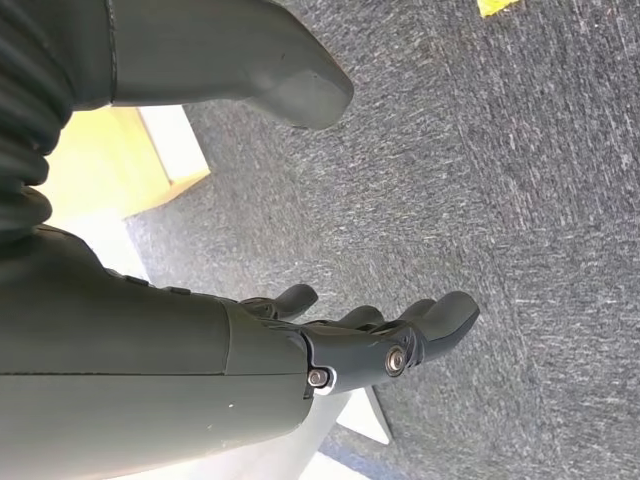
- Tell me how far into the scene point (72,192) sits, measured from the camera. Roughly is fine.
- 1.4 metres
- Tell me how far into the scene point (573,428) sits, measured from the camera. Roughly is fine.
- 0.8 metres
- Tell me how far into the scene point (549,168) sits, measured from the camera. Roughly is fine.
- 0.6 metres
